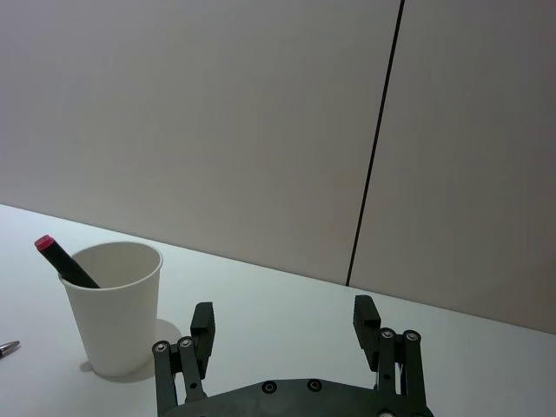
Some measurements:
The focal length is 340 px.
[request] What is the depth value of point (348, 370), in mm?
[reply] 371 millimeters
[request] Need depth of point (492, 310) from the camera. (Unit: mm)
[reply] 459 millimeters
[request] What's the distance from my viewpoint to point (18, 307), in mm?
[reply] 408 millimeters
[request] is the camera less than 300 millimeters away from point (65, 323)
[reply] no
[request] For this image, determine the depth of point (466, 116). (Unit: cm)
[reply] 38.9 centimeters
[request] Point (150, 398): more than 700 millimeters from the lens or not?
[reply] no
